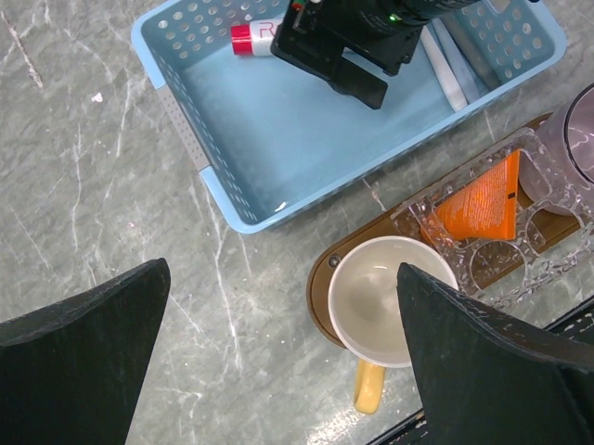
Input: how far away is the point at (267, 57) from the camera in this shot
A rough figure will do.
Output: 16 in
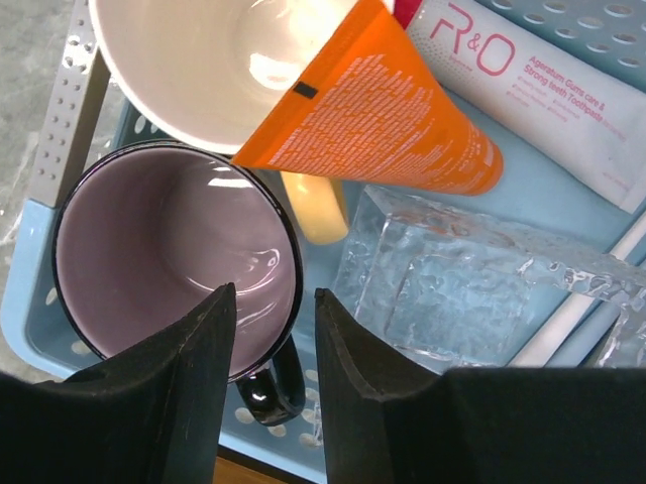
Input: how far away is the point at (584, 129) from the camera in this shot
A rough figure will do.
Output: 8 in
